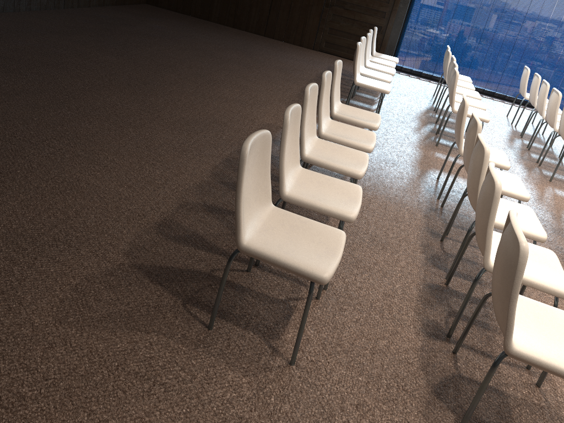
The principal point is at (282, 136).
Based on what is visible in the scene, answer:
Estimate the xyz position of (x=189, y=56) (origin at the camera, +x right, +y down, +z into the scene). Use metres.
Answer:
(-1.36, -1.18, 7.06)

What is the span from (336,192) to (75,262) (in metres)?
1.47

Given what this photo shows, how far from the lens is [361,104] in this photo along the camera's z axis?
6.69 metres

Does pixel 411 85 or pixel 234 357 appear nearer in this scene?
pixel 234 357

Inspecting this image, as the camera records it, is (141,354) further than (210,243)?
No

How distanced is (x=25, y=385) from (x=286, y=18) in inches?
346

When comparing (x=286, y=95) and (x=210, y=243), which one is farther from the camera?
(x=286, y=95)

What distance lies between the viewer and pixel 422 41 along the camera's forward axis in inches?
373

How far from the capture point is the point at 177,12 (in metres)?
10.4

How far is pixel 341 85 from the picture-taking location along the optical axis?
7.55m

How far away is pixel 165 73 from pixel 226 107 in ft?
3.80

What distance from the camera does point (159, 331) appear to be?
2.18m

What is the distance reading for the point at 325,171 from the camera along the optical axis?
4.27 m

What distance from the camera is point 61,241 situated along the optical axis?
260cm

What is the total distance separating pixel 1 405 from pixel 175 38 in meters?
6.81

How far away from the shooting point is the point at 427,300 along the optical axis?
2.85 metres

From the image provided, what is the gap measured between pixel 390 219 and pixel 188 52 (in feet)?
15.2

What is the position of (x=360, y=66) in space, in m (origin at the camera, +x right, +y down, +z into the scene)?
(1.07, -0.96, 6.60)

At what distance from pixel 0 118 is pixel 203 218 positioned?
1965 mm

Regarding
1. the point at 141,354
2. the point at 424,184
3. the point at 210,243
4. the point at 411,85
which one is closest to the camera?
the point at 141,354

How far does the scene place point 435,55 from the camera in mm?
9536

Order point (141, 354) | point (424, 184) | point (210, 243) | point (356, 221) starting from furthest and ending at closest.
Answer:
point (424, 184) → point (356, 221) → point (210, 243) → point (141, 354)

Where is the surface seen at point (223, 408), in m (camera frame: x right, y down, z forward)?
(-0.23, 1.06, 1.89)
